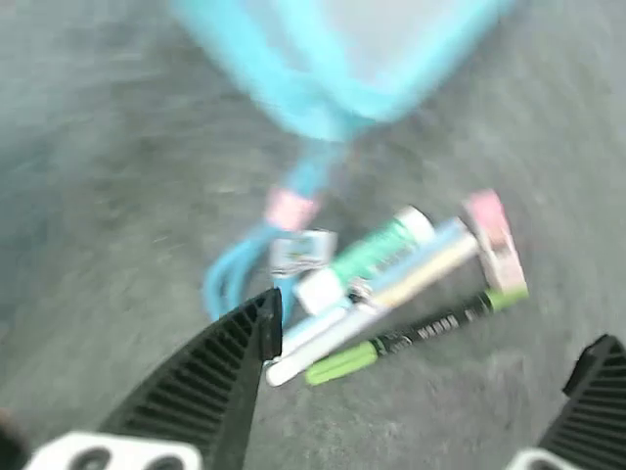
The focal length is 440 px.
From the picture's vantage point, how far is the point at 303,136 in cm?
25.1

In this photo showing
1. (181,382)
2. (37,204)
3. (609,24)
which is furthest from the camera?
(609,24)

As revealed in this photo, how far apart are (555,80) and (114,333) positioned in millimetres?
298

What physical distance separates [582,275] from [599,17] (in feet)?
0.53

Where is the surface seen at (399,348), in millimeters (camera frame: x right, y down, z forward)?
(46, 67, 261)

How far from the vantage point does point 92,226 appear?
9.41 inches

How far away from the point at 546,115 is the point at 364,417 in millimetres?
213

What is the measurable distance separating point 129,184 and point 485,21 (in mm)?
228

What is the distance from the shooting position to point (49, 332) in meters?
0.24

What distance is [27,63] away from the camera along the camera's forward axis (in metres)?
0.23

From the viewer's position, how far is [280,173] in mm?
250

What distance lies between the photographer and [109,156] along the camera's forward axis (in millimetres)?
239

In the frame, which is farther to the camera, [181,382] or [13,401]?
[13,401]

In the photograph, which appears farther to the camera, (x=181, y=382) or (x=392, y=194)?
(x=392, y=194)

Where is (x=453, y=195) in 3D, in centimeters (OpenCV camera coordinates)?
(7.9, -2.4, 26.4)

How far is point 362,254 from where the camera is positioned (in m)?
0.25

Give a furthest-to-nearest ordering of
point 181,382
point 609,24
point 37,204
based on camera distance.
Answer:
point 609,24, point 37,204, point 181,382

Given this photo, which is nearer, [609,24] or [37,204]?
[37,204]

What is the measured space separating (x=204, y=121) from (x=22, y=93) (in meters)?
0.10

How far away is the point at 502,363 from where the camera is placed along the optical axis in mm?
269

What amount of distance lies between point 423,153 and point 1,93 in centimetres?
23.2

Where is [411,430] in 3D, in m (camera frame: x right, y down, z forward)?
(0.053, 0.116, 0.263)

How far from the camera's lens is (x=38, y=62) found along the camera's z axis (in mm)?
233
